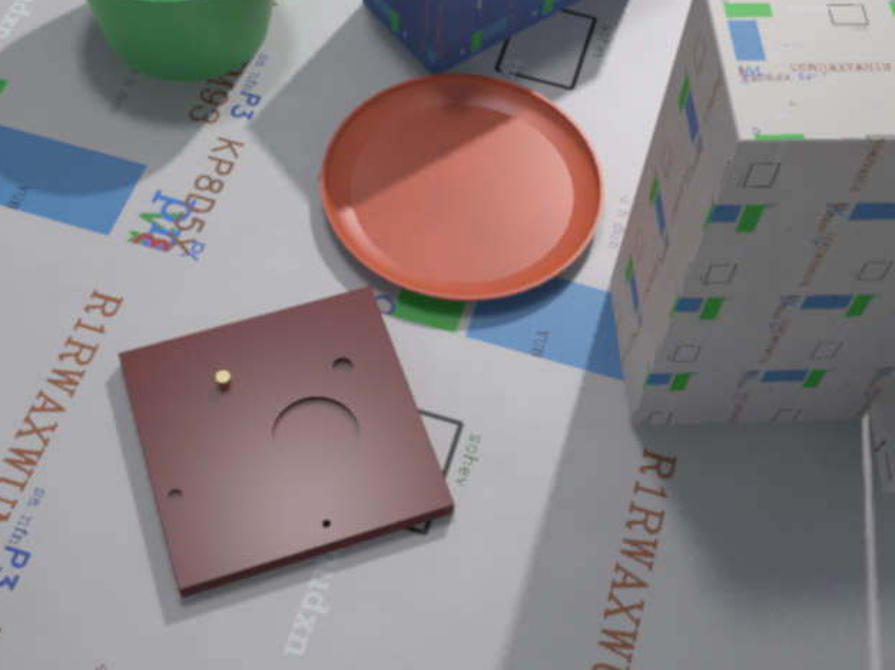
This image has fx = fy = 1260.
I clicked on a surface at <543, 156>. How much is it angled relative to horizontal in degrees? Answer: 0°.
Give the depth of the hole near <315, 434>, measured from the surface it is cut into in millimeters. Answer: 4 millimetres.
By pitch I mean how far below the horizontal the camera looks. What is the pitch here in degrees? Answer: 59°.
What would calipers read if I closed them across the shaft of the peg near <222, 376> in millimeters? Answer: 7 millimetres.
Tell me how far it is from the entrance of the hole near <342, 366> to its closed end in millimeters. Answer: 4 millimetres.
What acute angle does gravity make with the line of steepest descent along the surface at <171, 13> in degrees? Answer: 6°.
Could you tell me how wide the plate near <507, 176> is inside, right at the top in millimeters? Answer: 167 millimetres.
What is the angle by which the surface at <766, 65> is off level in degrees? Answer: 0°.
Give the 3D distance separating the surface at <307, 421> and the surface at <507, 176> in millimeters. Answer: 208 millimetres.
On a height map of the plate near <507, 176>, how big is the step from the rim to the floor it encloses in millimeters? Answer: 10 millimetres.
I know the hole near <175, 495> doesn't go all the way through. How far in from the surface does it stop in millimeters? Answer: 3 millimetres.
